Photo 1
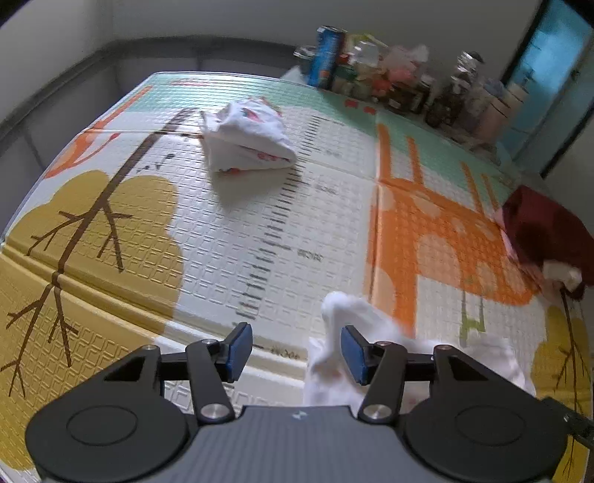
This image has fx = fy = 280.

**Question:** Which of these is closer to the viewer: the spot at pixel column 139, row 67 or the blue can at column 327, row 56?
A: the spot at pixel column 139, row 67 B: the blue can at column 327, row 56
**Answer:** B

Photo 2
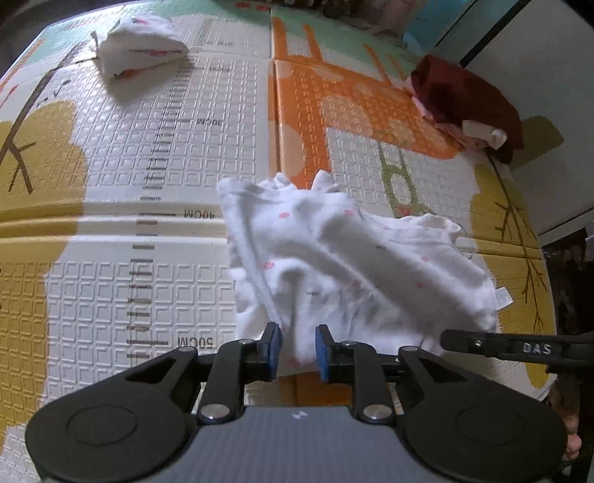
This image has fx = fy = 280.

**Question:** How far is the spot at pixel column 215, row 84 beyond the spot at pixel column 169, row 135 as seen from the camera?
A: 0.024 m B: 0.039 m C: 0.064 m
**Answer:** B

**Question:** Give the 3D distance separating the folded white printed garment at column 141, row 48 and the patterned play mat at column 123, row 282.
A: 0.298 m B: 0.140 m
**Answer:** A

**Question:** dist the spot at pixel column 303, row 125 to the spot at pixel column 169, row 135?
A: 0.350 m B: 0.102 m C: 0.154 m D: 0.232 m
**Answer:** C

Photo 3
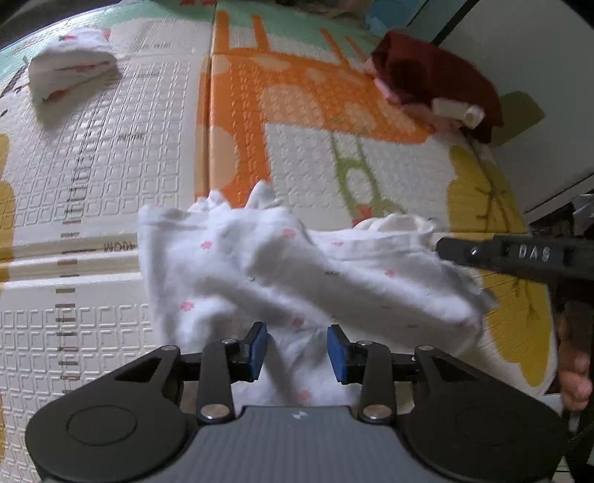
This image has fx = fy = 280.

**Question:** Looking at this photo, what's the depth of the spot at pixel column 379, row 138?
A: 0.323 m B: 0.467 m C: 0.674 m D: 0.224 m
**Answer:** A

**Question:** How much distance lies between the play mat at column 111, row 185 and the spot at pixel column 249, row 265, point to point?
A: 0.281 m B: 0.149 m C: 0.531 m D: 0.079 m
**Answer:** B

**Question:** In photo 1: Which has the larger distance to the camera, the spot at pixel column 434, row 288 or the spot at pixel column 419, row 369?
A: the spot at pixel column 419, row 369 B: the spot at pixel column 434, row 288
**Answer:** B

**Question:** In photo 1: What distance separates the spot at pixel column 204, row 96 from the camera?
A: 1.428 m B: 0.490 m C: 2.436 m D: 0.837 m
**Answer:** B

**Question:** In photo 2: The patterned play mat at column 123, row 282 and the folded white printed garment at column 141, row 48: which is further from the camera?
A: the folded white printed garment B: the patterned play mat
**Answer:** A

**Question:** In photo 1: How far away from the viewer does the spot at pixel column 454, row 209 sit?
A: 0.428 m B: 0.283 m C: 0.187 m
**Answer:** A

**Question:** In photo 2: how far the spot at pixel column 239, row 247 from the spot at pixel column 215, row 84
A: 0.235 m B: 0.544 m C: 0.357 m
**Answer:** A

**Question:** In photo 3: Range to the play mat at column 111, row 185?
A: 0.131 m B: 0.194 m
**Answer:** B

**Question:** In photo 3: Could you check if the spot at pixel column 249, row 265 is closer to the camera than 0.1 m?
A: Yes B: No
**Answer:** B

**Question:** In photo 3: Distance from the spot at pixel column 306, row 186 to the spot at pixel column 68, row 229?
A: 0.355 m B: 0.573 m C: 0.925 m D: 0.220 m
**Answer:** D

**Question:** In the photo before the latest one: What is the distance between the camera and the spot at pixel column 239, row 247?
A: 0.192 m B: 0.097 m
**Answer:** A

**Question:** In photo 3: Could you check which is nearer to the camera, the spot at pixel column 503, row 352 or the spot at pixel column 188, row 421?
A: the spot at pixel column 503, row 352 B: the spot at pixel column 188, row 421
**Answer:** B

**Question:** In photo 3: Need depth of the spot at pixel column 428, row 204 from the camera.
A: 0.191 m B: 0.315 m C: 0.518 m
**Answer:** B

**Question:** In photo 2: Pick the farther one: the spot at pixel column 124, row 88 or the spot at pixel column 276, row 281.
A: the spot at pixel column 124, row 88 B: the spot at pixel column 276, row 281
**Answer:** A

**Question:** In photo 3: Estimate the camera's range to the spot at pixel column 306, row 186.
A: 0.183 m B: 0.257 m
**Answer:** B

